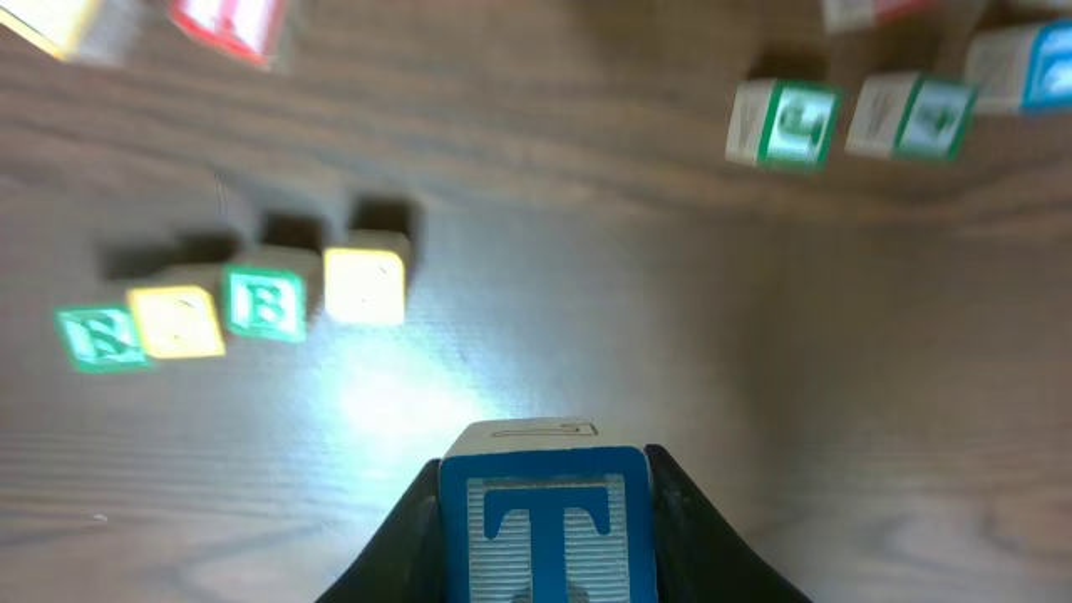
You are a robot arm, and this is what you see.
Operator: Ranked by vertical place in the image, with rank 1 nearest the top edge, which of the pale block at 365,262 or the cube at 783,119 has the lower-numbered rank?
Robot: the cube
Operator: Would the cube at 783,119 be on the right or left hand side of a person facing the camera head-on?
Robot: left
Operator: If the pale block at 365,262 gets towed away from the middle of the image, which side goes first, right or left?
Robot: left
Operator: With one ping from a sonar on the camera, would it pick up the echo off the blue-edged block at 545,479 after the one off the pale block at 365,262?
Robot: no
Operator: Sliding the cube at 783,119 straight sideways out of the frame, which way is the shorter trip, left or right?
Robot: right
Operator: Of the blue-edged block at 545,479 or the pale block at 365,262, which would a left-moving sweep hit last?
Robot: the pale block
